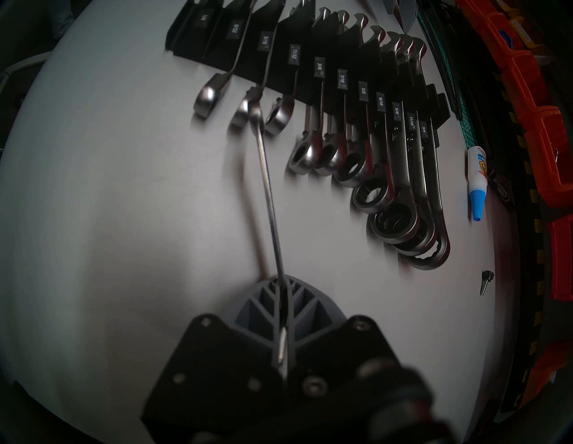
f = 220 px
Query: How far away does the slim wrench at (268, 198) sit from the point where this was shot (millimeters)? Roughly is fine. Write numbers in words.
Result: One hundred ten millimetres
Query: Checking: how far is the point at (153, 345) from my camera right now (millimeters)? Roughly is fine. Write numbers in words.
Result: Eighty-nine millimetres
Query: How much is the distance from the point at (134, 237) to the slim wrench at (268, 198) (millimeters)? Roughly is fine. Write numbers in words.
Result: Sixty-five millimetres
